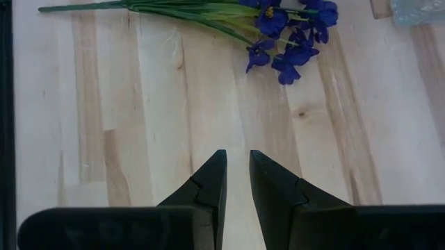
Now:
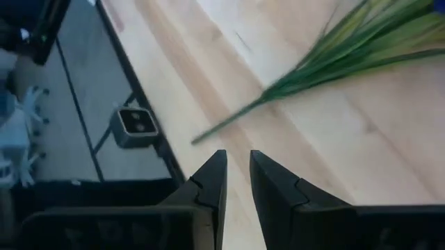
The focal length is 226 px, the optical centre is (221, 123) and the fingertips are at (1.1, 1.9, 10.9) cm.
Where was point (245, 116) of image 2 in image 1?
[103, 11]
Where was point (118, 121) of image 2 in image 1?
out of view
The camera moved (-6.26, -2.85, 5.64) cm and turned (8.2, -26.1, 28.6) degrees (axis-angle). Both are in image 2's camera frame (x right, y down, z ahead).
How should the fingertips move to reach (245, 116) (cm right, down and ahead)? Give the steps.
Match in image 1: (103, 11)
Lens distortion: small
Corrected for the turn = (103, 11) rotated by (-8.2, 26.1, -28.6) degrees = (190, 95)
Shift in x = 190 − 245 = -55 px
Pixels from centre = 190 − 221 = -31 px
Depth = (focal length × move right − pixels from centre × move ahead) / shift = (226 × (-6.26) − (-31) × 5.64) / (-55) = (-1414.76 − (-174.84)) / (-55) = -1239.92 / (-55) = 22.5 cm
Right of the camera = (x − centre x) × depth / focal length = (245 − 221) × 22.5 / 226 = 2.4 cm
Down from the camera = (y − centre y) × depth / focal length = (116 − 123) × 22.5 / 226 = -0.7 cm
Offset = (right, down, depth) − fingertips = (2.4, -0.7, 22.5) − (1.1, 1.9, 10.9) = (1.3, -2.6, 11.6) cm
Would closing now pinch that exact spot? no
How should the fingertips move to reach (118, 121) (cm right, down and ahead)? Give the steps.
Match in image 1: out of view, so can't triangulate
Estimated depth ≈ 26.6 cm
Right of the camera = (x − centre x) × depth / focal length = (118 − 221) × 26.6 / 226 = -12.1 cm
Down from the camera = (y − centre y) × depth / focal length = (121 − 123) × 26.6 / 226 = -0.2 cm
Offset = (right, down, depth) − fingertips = (-12.1, -0.2, 26.6) − (1.1, 1.9, 10.9) = (-13.2, -2.1, 15.7) cm
Would closing now pinch that exact spot? no
